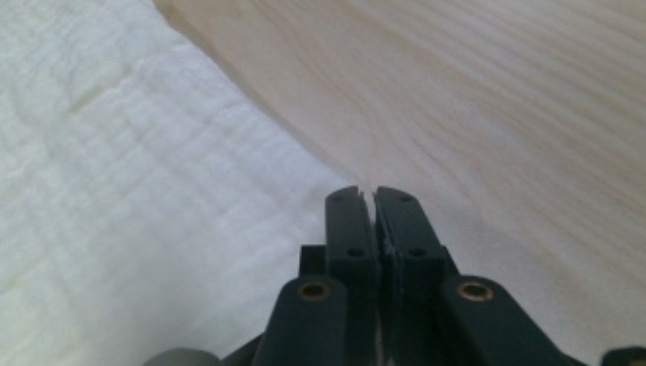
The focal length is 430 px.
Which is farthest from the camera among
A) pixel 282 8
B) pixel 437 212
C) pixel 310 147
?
pixel 282 8

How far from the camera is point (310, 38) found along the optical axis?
0.536 ft

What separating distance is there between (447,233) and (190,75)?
0.363ft

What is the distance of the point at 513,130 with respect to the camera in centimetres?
12.2

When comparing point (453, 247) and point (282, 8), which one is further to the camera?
point (282, 8)

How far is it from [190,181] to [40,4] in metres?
0.151

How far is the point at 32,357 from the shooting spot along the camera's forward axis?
0.119 metres

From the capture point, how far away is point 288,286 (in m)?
0.069

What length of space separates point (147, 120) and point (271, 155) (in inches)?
1.99

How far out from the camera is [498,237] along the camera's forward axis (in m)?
0.107

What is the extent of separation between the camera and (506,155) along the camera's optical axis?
0.118m

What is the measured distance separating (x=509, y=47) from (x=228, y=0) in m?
0.120

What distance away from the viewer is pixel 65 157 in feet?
0.508

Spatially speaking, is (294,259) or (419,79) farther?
(419,79)

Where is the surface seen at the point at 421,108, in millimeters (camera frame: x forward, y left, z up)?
(134, -31, 23)

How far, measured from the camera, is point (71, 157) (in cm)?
15.4

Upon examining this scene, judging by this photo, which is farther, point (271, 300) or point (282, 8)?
point (282, 8)

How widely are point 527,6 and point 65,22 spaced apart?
0.641 ft

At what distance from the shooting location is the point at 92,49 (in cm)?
17.9

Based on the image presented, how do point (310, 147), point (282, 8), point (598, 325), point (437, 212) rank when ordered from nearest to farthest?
point (598, 325)
point (437, 212)
point (310, 147)
point (282, 8)

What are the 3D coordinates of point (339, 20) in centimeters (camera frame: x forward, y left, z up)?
(16.5, -0.6, 6.2)

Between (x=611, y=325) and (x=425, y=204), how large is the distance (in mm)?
51

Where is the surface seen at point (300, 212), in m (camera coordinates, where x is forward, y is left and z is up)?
(0.108, 0.006, -0.007)
